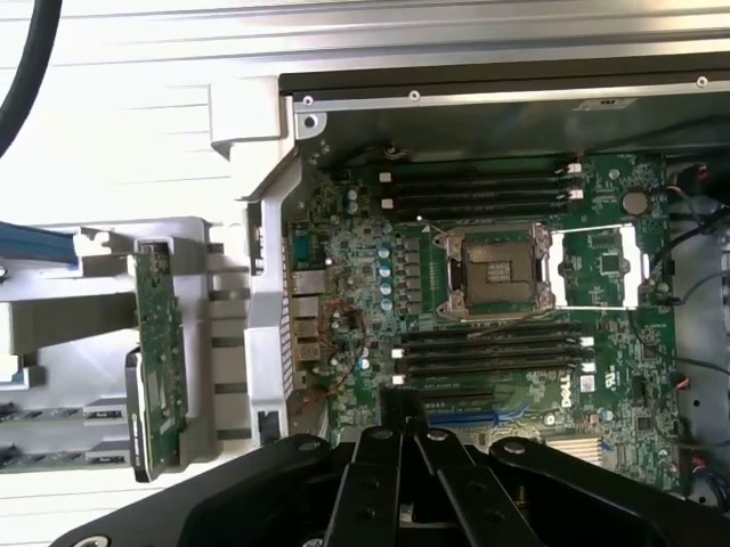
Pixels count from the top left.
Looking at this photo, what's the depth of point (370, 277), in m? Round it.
Looks like 0.36 m.

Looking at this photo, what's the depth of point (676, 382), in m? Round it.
Looks like 0.36 m.

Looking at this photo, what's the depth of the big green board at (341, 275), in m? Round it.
Looks like 0.36 m.

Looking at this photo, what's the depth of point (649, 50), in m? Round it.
Looks like 0.37 m.

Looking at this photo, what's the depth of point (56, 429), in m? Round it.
Looks like 0.37 m.

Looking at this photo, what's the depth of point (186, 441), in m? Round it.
Looks like 0.35 m.

